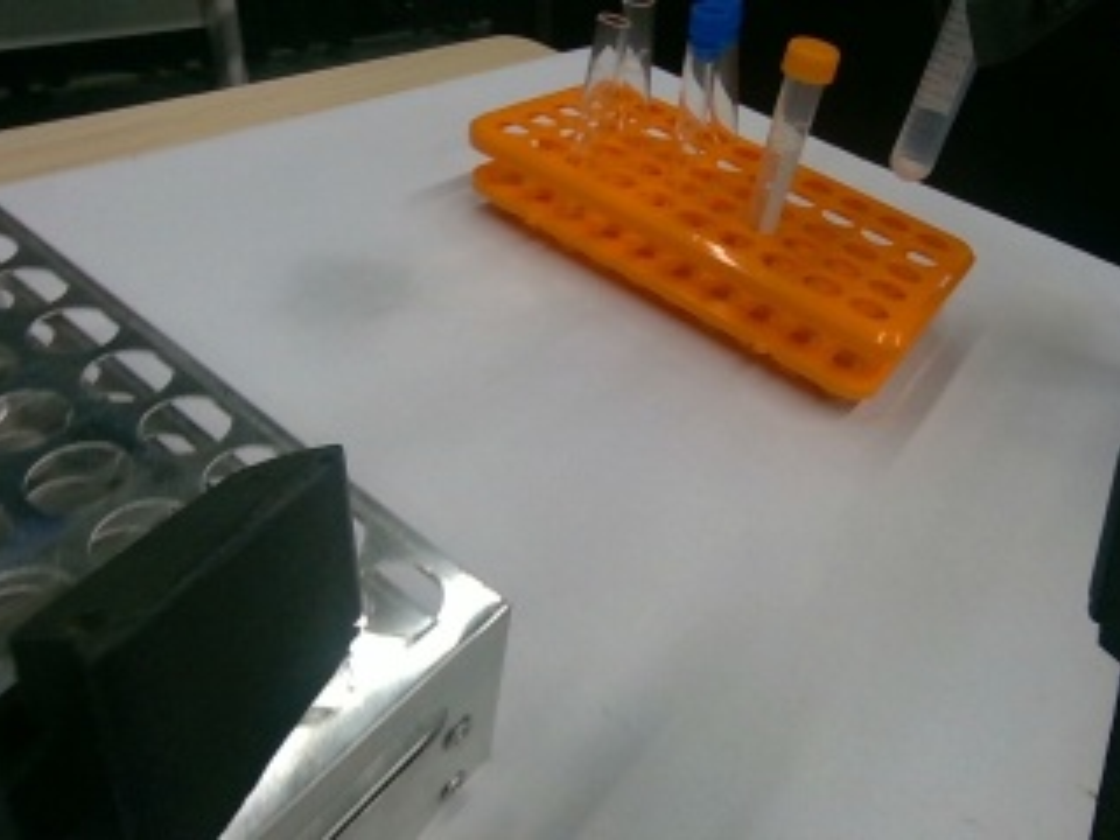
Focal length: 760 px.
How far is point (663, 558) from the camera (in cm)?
26.5
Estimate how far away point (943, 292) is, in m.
0.35
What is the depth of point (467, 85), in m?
0.54
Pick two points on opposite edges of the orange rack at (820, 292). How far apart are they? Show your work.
Physical span ≈ 24.2 cm
Opposite edges: (474, 119), (921, 328)
Span in pixels = √((921 − 474)² + (328 − 119)²) = 493 px
